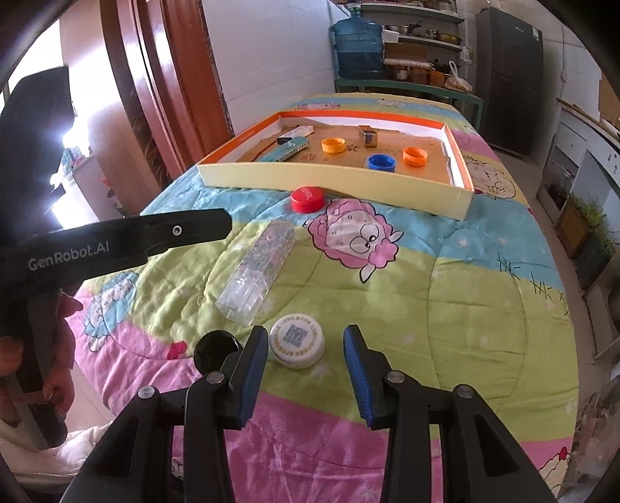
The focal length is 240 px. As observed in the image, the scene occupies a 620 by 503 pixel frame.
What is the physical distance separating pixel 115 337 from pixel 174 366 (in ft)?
0.249

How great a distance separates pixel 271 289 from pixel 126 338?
13.0 centimetres

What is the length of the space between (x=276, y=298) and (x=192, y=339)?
6.5 cm

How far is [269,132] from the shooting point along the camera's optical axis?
363mm

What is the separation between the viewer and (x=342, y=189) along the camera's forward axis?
21.0cm

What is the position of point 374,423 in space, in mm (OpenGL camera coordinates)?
(22, -50, -64)

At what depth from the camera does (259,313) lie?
0.491ft

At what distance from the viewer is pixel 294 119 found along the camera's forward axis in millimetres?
376

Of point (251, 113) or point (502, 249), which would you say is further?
point (251, 113)

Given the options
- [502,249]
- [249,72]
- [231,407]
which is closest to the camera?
[231,407]

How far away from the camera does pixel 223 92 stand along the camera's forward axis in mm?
348

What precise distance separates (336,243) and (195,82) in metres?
0.391

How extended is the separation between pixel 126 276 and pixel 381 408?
0.811ft

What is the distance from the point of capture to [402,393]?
6.7 cm

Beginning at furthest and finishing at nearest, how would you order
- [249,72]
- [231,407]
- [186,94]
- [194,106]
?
[249,72] → [194,106] → [186,94] → [231,407]

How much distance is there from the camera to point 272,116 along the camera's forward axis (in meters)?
0.362

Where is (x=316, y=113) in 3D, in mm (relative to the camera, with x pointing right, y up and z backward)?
(15, 279, -355)

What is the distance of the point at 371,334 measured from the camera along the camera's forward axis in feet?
0.430

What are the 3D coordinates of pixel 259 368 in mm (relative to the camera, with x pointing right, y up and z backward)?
(-22, -43, -97)

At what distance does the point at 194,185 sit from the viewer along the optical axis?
28.4 cm

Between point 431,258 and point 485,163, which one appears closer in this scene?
point 431,258

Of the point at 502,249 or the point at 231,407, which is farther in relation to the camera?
the point at 502,249

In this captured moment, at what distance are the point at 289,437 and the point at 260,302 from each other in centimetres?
8.5
